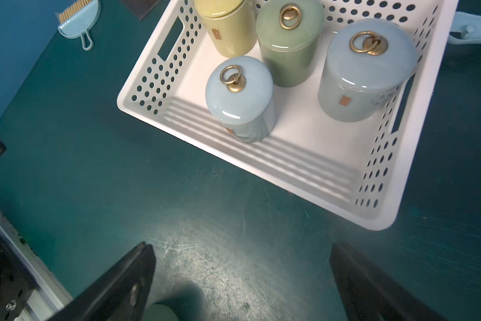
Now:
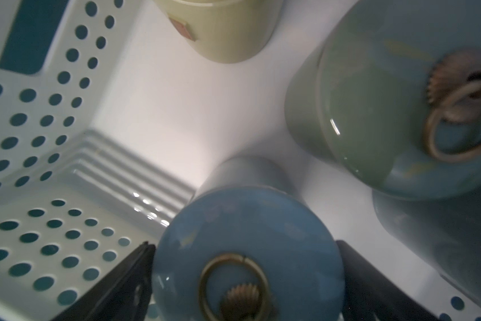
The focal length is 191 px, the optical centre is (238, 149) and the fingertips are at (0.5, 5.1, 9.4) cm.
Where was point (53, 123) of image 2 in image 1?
[164, 84]
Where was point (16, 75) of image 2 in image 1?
[160, 58]
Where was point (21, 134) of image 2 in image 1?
[155, 83]
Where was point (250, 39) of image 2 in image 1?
[238, 39]
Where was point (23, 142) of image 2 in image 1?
[154, 87]
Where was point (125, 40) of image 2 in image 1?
[192, 57]
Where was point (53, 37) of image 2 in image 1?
[171, 49]
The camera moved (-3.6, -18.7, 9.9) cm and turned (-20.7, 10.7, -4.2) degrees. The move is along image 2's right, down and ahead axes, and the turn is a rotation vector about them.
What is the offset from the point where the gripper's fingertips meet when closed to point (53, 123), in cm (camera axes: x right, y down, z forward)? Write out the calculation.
Same point in image 1: (164, 84)
Lens distortion: small, but non-square pixels can throw off triangulation
Depth ≈ 12.5 cm
Right of the camera = (x − centre x) × depth / focal length = (53 − 238) × 12.5 / 191 = -12.1 cm
Down from the camera = (y − centre y) × depth / focal length = (123 − 149) × 12.5 / 191 = -1.7 cm
Offset = (right, down, depth) − fingertips = (-12.1, -1.7, 12.5) − (0.5, 5.1, 9.4) = (-12.6, -6.8, 3.1) cm
Between the fingers? no
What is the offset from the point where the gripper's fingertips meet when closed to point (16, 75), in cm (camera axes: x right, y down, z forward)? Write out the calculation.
Same point in image 1: (160, 58)
Lens distortion: small, but non-square pixels can throw off triangulation
Depth ≈ 9.5 cm
Right of the camera ≈ -11.1 cm
Down from the camera ≈ -3.4 cm
Offset = (right, down, depth) − fingertips = (-11.1, -3.4, 9.5) − (0.5, 5.1, 9.4) = (-11.6, -8.5, 0.1) cm
Between the fingers? no
